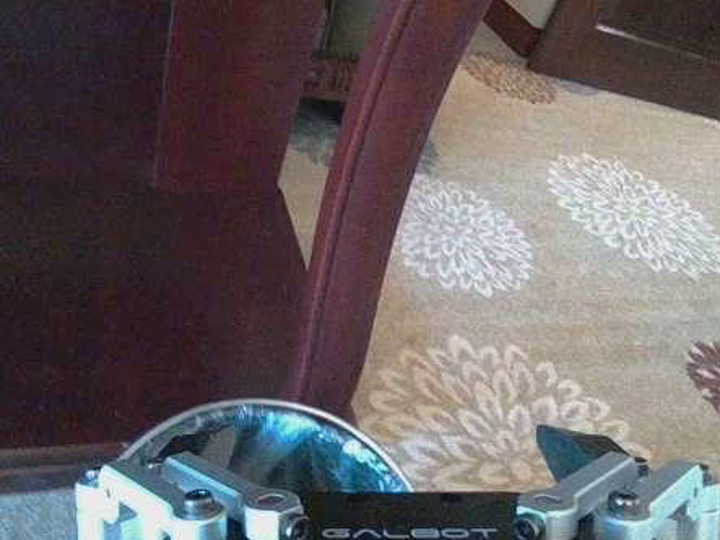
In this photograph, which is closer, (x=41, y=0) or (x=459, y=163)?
(x=41, y=0)

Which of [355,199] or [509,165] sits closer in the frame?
[355,199]

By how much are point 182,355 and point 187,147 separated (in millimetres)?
313

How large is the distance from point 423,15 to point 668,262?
106.7 centimetres

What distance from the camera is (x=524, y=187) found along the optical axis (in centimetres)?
138.1

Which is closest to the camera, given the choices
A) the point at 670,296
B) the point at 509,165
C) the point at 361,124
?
the point at 361,124

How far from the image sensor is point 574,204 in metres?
1.389

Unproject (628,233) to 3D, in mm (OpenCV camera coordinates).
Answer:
(575, -78, 1366)

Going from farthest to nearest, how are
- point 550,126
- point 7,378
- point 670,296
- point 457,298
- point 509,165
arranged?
point 550,126 > point 509,165 > point 670,296 > point 457,298 > point 7,378

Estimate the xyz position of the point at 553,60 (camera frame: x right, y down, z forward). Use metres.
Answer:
(0.584, -0.631, 1.937)

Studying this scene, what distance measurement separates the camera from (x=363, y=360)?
2.138ft

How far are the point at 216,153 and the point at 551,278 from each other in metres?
0.632

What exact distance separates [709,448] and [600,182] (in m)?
0.735

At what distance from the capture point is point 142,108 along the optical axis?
0.811m

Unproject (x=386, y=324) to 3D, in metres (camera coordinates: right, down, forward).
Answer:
(0.038, 0.080, 0.936)

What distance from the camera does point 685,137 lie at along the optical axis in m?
1.901

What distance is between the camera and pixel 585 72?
1966 millimetres

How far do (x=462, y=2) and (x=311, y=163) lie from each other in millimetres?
770

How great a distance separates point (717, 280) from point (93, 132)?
1220 millimetres

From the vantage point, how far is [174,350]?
27.43 inches

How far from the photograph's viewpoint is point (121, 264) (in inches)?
30.10

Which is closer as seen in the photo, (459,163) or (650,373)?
(650,373)

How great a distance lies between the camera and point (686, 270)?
131.9 centimetres
